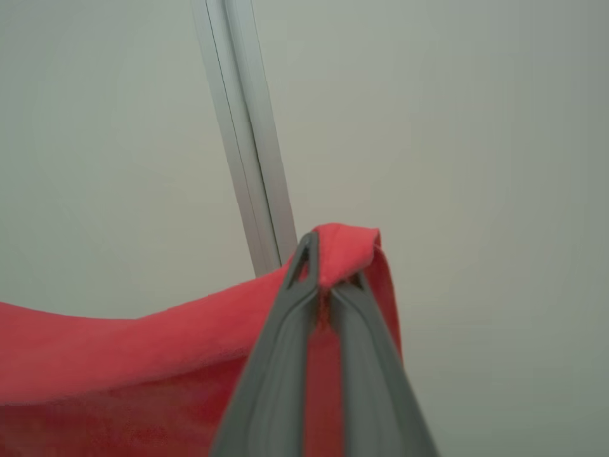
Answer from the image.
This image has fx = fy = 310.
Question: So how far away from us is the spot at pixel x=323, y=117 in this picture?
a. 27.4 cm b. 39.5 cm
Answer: b.

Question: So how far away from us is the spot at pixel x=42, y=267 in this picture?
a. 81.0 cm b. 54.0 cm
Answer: b.

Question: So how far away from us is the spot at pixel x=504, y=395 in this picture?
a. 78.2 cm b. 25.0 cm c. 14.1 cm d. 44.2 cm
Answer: d.

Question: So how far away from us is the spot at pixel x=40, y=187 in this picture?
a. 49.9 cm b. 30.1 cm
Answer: a.

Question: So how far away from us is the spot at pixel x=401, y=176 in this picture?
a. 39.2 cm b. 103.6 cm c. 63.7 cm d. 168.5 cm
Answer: a.

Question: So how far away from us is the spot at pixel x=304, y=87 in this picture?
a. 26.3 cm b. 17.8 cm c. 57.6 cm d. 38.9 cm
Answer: d.

